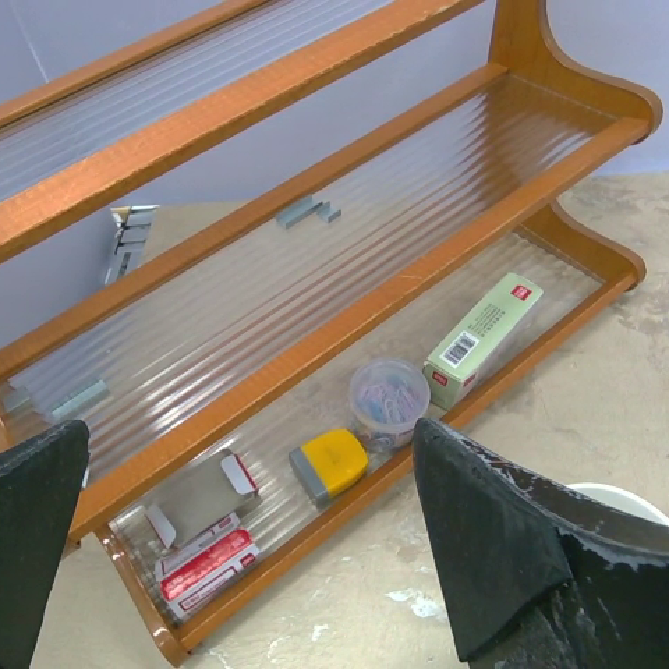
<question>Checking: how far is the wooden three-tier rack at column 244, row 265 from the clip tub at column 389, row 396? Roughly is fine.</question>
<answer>15 cm.</answer>
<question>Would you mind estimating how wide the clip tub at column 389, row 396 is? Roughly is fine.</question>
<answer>6 cm.</answer>
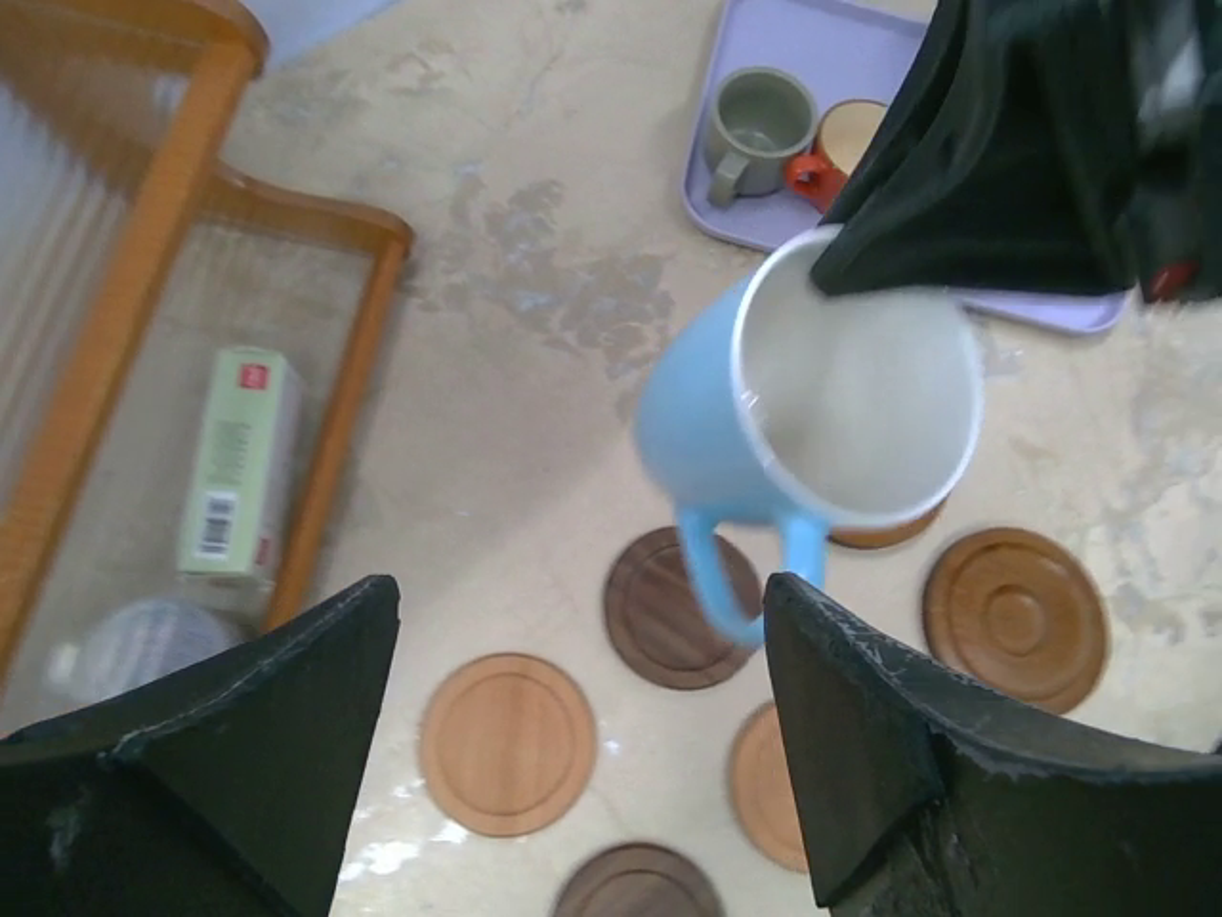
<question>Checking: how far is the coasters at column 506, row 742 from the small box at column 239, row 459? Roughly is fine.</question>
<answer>19 cm.</answer>
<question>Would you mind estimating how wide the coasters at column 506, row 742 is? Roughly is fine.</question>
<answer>9 cm.</answer>
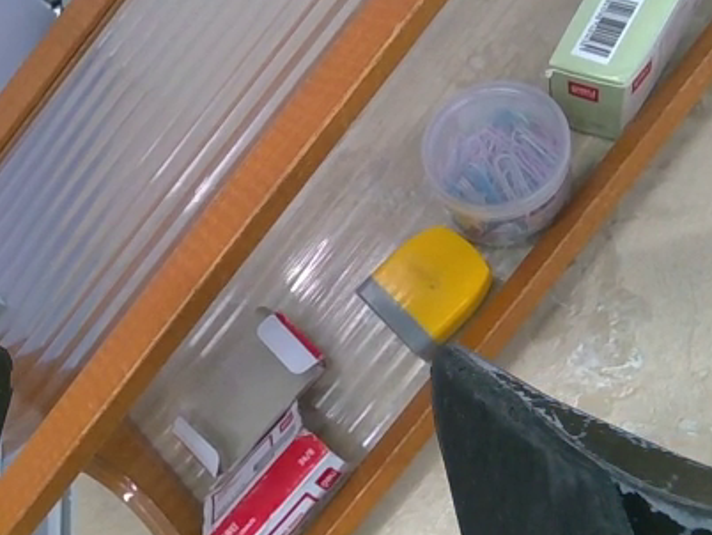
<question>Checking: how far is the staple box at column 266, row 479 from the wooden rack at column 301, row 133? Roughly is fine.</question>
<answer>17 cm.</answer>
